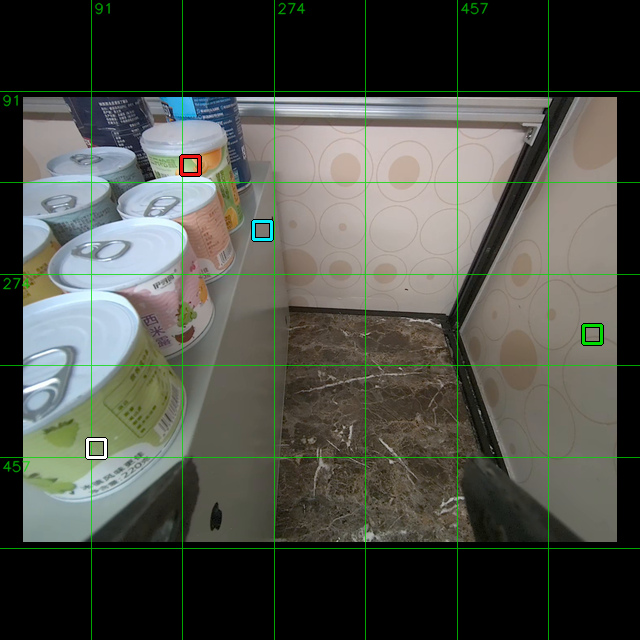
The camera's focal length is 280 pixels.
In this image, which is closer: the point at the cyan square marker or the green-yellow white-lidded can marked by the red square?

The green-yellow white-lidded can marked by the red square

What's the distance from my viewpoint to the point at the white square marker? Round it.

5 inches

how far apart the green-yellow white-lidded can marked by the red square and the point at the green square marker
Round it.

20 inches

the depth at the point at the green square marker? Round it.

14 inches

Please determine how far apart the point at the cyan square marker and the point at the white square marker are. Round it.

12 inches

